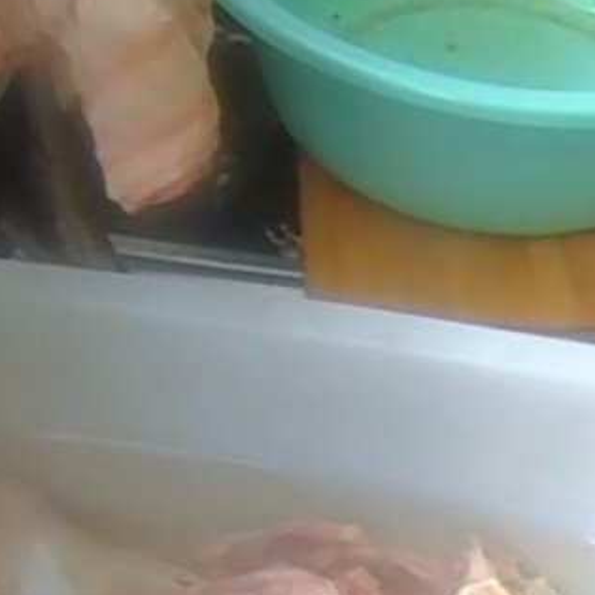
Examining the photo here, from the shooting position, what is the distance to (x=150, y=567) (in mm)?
578

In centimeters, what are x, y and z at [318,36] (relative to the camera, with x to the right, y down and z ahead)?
(1.2, -14.4, 67.2)

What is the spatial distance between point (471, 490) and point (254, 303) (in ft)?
0.45

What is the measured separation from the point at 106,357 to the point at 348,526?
140 millimetres

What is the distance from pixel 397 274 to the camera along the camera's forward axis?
0.80 metres

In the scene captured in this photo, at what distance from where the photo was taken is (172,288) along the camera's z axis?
0.55 metres

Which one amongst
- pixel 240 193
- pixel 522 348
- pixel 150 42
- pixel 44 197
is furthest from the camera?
pixel 240 193

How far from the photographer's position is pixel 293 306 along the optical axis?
1.772 ft

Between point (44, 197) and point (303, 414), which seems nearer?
point (303, 414)

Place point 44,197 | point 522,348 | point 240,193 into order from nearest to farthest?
point 522,348, point 44,197, point 240,193

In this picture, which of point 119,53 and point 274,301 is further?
point 274,301

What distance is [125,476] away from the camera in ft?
2.00

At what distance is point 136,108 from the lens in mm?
469

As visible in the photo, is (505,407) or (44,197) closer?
(505,407)

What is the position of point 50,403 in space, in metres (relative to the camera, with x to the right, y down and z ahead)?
(-0.115, 0.049, 0.583)

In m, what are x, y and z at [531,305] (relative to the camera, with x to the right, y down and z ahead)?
(0.152, 0.005, 0.786)

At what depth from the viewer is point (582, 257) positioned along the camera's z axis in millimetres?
793

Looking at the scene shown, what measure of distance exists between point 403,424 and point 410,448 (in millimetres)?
15

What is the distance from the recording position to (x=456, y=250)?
80.0 centimetres

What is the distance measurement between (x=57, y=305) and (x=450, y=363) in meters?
0.18

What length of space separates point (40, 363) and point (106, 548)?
0.304ft

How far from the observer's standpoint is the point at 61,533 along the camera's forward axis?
585 mm

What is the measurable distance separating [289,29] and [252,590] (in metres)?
0.31
